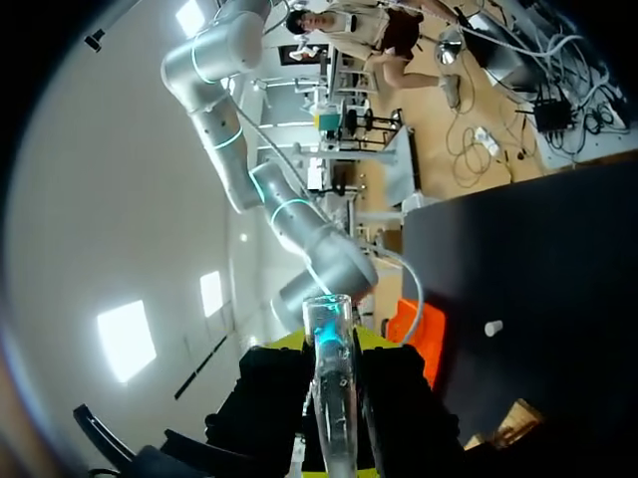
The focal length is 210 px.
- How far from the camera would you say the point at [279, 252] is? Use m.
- 5.115 metres
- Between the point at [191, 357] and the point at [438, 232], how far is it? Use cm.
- 286.5 centimetres
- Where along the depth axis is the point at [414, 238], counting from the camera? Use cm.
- 56.6 centimetres
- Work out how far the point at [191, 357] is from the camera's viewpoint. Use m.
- 1.986 metres
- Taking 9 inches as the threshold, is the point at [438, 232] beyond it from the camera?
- yes
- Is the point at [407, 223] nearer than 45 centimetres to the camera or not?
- no
